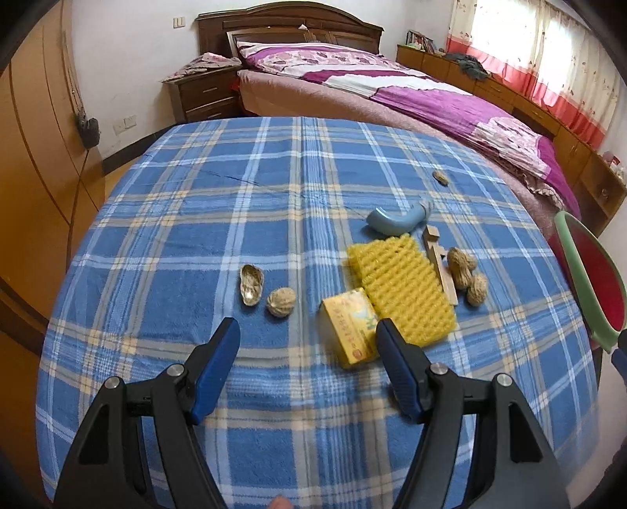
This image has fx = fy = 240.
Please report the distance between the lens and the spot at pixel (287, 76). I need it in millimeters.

1042 millimeters

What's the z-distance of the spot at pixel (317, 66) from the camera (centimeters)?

112.8 centimeters

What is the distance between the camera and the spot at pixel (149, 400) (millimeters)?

59 millimeters

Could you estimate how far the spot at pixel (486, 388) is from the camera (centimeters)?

6.2 centimeters

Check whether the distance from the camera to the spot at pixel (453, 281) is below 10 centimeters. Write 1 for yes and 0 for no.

0

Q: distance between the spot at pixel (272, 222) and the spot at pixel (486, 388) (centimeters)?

17.9 centimeters

